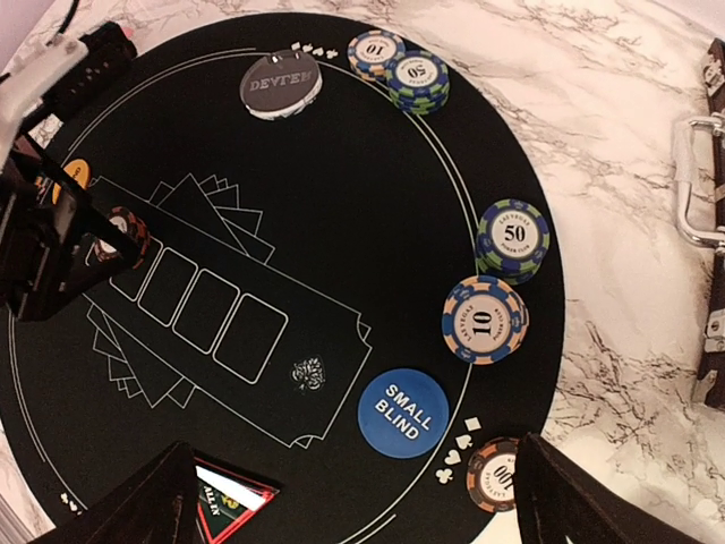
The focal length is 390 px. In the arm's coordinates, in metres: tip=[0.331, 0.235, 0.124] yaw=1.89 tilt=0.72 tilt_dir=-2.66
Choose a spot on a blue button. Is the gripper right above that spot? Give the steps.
Blue button: at (403, 402)
Going straight down, the gripper lands at: (385, 417)
Error right in the image ≈ 0.010 m
Error up in the image ≈ 0.007 m
Image right, in the arm's axes = (cos(yaw), sin(yaw)) = (cos(1.89), sin(1.89)) = (-0.314, 0.949)
Image up, in the arm's axes = (-sin(yaw), cos(yaw)) = (-0.949, -0.314)
Move = error right * image right + error up * image up = 0.010 * (-0.314, 0.949) + 0.007 * (-0.949, -0.314) = (-0.010, 0.007) m
New position = tip + move = (0.331, 0.235) + (-0.010, 0.007) = (0.321, 0.242) m
Length of the move = sqrt((-0.010)^2 + 0.007^2) = 0.012 m
Lined up (within 0.02 m)? 0.012 < 0.02, so yes
